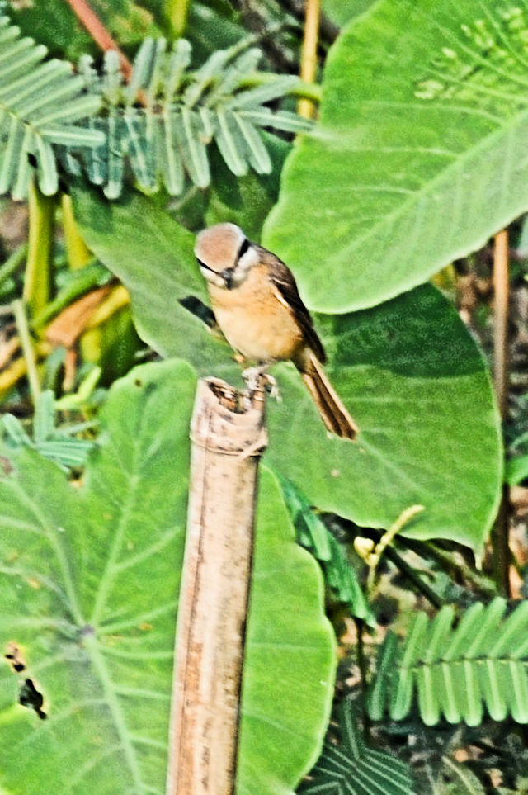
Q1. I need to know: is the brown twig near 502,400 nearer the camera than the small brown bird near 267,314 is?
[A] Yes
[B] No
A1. B

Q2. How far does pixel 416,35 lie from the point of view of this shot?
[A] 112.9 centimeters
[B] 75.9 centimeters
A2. A

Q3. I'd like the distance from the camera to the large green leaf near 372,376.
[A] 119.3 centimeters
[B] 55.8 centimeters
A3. A

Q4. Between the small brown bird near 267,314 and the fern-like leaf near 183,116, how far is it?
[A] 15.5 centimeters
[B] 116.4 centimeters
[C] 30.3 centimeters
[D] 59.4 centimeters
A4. A

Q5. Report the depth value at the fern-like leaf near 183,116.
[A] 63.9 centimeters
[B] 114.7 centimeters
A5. B

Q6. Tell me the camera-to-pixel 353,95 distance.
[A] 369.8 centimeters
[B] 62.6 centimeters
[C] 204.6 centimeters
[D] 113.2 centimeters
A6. D

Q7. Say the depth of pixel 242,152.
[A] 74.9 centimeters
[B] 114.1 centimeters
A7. B

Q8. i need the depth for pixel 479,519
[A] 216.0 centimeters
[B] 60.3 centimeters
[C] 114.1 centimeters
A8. C

